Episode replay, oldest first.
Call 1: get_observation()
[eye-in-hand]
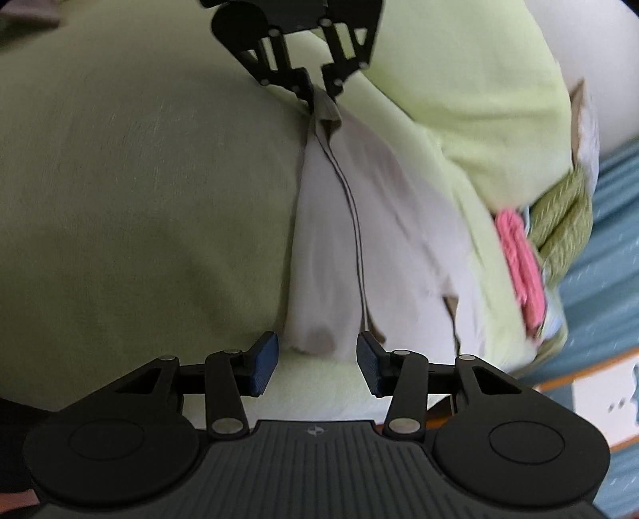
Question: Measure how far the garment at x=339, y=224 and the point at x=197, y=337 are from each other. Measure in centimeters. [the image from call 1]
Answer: 12.4 centimeters

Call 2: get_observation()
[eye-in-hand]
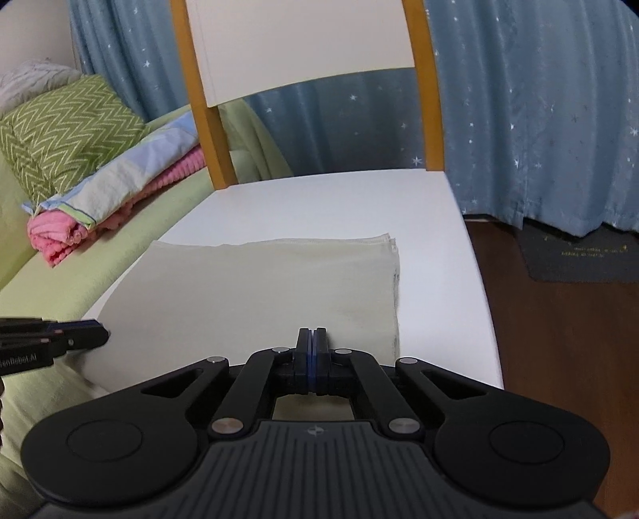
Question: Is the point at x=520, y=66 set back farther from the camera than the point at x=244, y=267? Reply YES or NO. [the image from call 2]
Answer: YES

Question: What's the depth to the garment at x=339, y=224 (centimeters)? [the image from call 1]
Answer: 20.8 centimeters

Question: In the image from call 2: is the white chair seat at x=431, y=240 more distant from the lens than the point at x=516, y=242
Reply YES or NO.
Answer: NO

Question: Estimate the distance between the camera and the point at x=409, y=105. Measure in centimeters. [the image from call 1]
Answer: 61.5 centimeters

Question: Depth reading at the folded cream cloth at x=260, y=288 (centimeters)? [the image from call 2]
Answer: 21.5 centimeters

